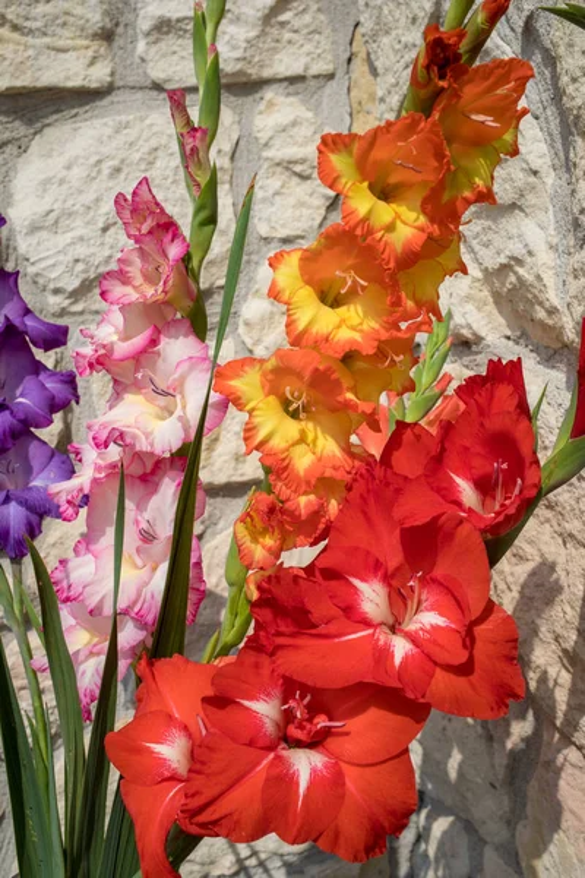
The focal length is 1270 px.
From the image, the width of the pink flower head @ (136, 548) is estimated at 98 mm.
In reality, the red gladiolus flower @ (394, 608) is 119 mm wide.
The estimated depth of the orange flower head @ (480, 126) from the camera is 619 mm.
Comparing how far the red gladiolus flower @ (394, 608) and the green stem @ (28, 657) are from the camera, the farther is the green stem.
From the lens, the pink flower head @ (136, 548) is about 725 mm away.
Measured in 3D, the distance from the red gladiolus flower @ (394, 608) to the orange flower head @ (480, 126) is 239 mm.
